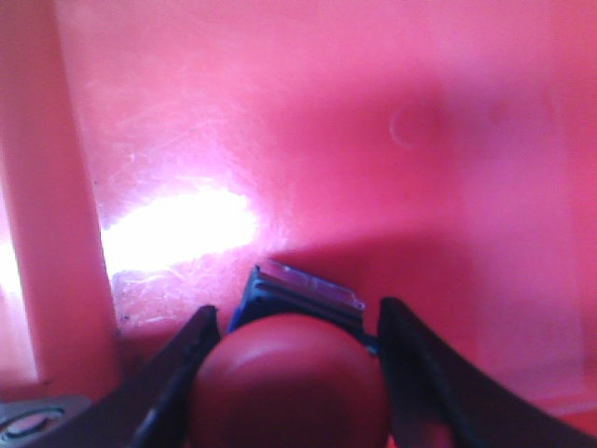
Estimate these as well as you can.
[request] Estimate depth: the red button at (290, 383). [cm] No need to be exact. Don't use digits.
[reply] Eight centimetres
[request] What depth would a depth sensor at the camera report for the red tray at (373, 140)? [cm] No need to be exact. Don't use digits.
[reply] Sixteen centimetres
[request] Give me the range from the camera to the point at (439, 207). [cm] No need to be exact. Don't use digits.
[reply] Sixteen centimetres
